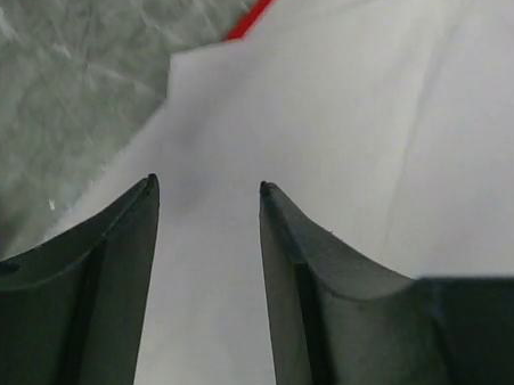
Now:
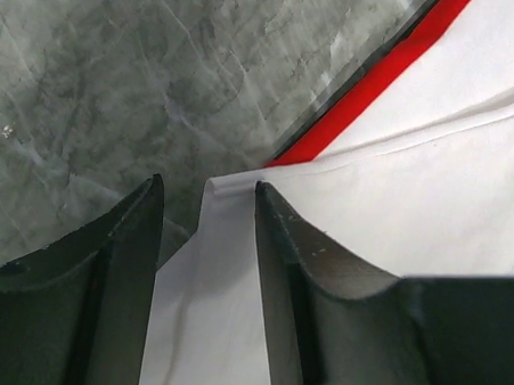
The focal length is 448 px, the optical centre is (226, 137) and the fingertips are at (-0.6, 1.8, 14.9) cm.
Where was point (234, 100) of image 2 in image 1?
[187, 10]
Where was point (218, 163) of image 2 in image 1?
[180, 51]
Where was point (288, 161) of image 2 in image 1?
[228, 43]
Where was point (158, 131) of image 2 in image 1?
[140, 33]
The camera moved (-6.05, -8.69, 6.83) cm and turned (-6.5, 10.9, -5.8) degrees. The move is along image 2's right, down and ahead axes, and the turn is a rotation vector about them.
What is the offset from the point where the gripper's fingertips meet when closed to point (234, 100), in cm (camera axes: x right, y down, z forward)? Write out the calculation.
Same point in image 1: (187, 10)
Lens distortion: small
Without the rotation = (187, 10) rotated by (6.5, -10.9, 5.8) degrees = (112, -61)
Shift in y = -61 - 100 = -161 px
Pixels from centre = -61 - 137 = -198 px
Depth = (focal length · move down - pixels from centre · move ahead) / shift = (448 · (-8.69) - (-198) · 6.83) / (-161) = (-3893.12 - (-1352.34)) / (-161) = -2540.78 / (-161) = 15.8 cm
Right of the camera = (x - centre x) · depth / focal length = (234 - 226) · 15.8 / 448 = 0.3 cm
Down from the camera = (y - centre y) · depth / focal length = (100 - 137) · 15.8 / 448 = -1.3 cm
Offset = (right, down, depth) - fingertips = (0.3, -1.3, 15.8) - (-0.6, 1.8, 14.9) = (0.9, -3.1, 0.9) cm
Between the fingers? no
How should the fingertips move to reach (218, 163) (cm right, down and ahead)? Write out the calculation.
Same point in image 1: (180, 51)
Lens distortion: small
Without the rotation = (180, 51) rotated by (6.5, -10.9, 5.8) degrees = (101, -17)
Shift in y = -17 - 163 = -180 px
Pixels from centre = -17 - 137 = -154 px
Depth = (focal length · move down - pixels from centre · move ahead) / shift = (448 · (-8.69) - (-154) · 6.83) / (-180) = (-3893.12 - (-1051.82)) / (-180) = -2841.3 / (-180) = 15.8 cm
Right of the camera = (x - centre x) · depth / focal length = (218 - 226) · 15.8 / 448 = -0.3 cm
Down from the camera = (y - centre y) · depth / focal length = (163 - 137) · 15.8 / 448 = 0.9 cm
Offset = (right, down, depth) - fingertips = (-0.3, 0.9, 15.8) - (-0.6, 1.8, 14.9) = (0.3, -0.9, 0.9) cm
Between the fingers? maybe
